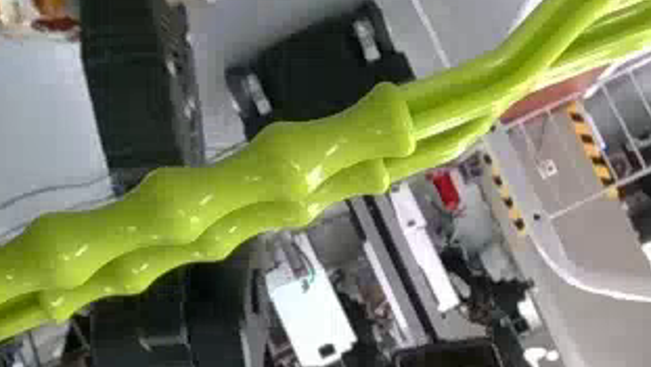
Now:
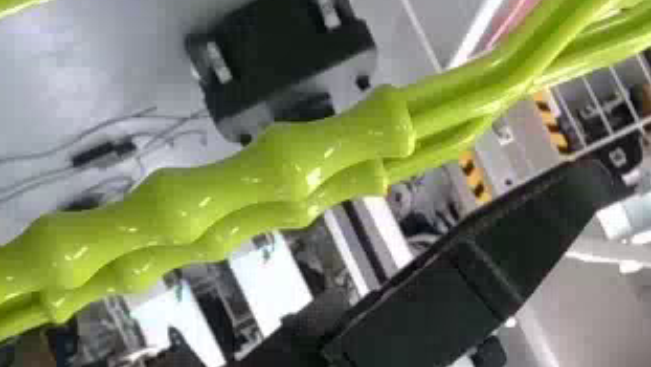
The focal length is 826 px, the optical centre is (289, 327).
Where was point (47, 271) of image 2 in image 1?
moved
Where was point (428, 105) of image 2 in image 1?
moved
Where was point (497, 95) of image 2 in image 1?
moved
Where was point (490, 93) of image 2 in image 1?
moved
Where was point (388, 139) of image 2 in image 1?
moved
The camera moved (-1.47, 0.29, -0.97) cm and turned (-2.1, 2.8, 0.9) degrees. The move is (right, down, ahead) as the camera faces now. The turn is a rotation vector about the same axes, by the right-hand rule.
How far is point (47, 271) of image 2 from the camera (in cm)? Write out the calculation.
Match in image 1: it moved, so can't triangulate
Estimated depth: about 15.7 cm
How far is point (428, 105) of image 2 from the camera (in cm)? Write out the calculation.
Match in image 1: it moved, so can't triangulate
Estimated depth: about 15.9 cm
